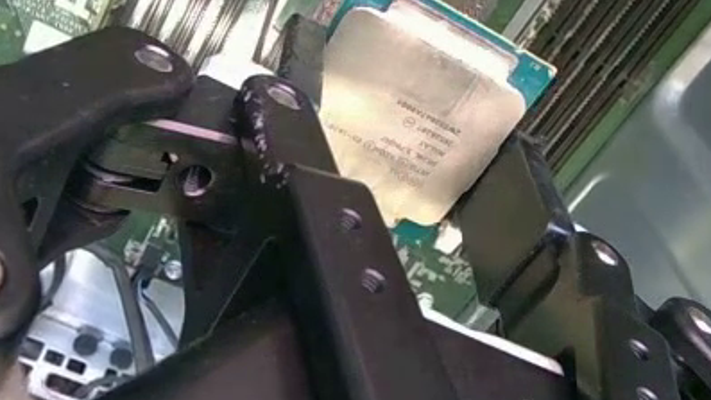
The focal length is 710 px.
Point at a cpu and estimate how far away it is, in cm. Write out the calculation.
Pixel: (425, 117)
Edge pixels: (324, 53), (494, 157)
Apparent size = √((494 - 324)² + (157 - 53)²) = 199 px
True size ≈ 4.2 cm
Depth = focal length × true size / apparent size = 710 × 4.2 / 199 = 15.0 cm
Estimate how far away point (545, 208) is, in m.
0.129
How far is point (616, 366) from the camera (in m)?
0.087
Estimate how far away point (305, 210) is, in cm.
8.3
